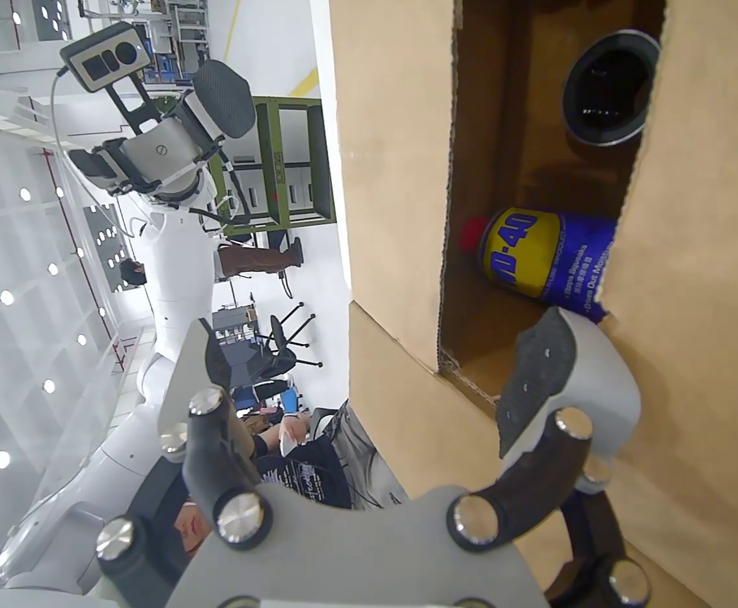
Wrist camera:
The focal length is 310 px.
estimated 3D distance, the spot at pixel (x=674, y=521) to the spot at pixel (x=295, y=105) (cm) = 184.1
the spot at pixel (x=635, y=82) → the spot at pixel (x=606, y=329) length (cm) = 19.4
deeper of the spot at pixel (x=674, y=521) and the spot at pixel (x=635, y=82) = spot at pixel (x=635, y=82)
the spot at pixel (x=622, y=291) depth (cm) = 7.7
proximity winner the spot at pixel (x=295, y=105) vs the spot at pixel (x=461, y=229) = spot at pixel (x=461, y=229)
